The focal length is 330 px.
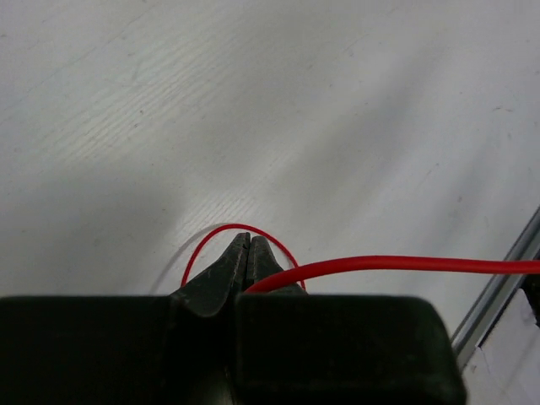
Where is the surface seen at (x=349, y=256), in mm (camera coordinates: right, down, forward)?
(71, 41, 272)

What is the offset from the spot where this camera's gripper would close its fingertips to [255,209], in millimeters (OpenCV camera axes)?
(0, -14, 78)

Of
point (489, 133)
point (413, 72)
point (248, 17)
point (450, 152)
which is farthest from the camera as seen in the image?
point (489, 133)

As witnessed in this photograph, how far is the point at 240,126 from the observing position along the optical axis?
0.22 metres

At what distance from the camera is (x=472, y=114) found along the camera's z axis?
320 millimetres

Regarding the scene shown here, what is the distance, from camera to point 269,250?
4.80 inches

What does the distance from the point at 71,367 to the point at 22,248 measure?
178 mm

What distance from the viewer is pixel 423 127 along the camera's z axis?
0.29 meters

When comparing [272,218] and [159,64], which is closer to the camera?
[159,64]

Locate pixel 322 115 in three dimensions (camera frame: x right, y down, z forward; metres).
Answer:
(0.044, -0.067, 0.245)

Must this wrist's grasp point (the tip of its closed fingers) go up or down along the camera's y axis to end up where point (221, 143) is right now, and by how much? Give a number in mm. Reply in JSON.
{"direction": "up", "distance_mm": 57}

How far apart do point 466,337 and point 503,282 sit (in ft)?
0.28

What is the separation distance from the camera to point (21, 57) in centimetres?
16.4

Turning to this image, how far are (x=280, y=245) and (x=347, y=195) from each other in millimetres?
69

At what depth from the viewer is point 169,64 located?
0.20 metres

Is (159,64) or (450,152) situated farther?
(450,152)

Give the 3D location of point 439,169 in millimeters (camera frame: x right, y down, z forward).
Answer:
(163, -34, 305)

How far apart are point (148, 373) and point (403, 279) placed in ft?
0.99

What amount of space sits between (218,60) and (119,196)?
0.10m

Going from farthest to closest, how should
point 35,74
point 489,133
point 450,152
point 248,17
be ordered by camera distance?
point 489,133 > point 450,152 > point 248,17 > point 35,74

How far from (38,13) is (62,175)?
81mm

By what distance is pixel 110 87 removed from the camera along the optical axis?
0.18 metres

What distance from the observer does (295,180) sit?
239 millimetres

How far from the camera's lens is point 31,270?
0.569 ft

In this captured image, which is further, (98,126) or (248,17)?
(248,17)

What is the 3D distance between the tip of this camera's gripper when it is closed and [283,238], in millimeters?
92

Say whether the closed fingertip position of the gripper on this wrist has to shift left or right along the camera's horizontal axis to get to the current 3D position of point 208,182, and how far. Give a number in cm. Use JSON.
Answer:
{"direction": "left", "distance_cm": 3.0}
